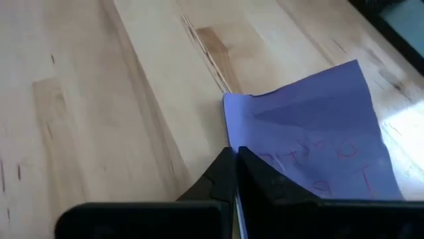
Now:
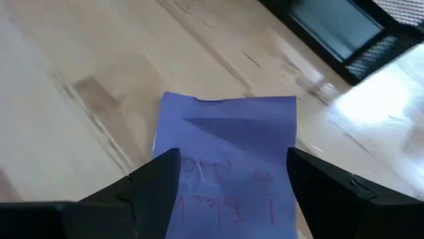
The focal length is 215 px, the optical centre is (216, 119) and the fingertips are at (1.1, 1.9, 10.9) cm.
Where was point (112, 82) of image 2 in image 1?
[223, 33]
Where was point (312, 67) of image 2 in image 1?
[397, 65]
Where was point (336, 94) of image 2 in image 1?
[422, 95]
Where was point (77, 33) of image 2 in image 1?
out of view
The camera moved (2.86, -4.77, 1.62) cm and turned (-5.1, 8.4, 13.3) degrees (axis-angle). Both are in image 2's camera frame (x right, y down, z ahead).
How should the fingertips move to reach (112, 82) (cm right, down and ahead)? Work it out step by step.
Same point in image 1: (223, 33)
Lens distortion: small
With the camera's turn undone = (223, 33) rotated by (5.1, -8.4, -13.3) degrees = (168, 13)
Parallax in y = 13 - 82 = -69 px
Pixels from centre = 13 - 119 = -106 px
Depth = (focal length * move down - pixels from centre * move ahead) / parallax = (215 * (-4.77) - (-106) * 1.62) / (-69) = (-1025.55 - (-171.72)) / (-69) = -853.83 / (-69) = 12.4 cm
Right of the camera = (x - centre x) * depth / focal length = (112 - 216) * 12.4 / 215 = -6.0 cm
Down from the camera = (y - centre y) * depth / focal length = (82 - 119) * 12.4 / 215 = -2.1 cm
Offset = (right, down, depth) - fingertips = (-6.0, -2.1, 12.4) - (1.1, 1.9, 10.9) = (-7.1, -4.0, 1.5) cm
Between the fingers? no
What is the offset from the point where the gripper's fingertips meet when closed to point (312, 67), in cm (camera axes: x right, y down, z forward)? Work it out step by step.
Same point in image 1: (397, 65)
Lens distortion: small
With the camera's turn undone = (397, 65) rotated by (5.1, -8.4, -13.3) degrees = (336, 16)
Parallax in y = 16 - 67 = -51 px
Pixels from centre = 16 - 119 = -103 px
Depth = (focal length * move down - pixels from centre * move ahead) / parallax = (215 * (-4.77) - (-103) * 1.62) / (-51) = (-1025.55 - (-166.86)) / (-51) = -858.69 / (-51) = 16.8 cm
Right of the camera = (x - centre x) * depth / focal length = (312 - 216) * 16.8 / 215 = 7.5 cm
Down from the camera = (y - centre y) * depth / focal length = (67 - 119) * 16.8 / 215 = -4.1 cm
Offset = (right, down, depth) - fingertips = (7.5, -4.1, 16.8) - (1.1, 1.9, 10.9) = (6.4, -6.0, 5.9) cm
Between the fingers? no
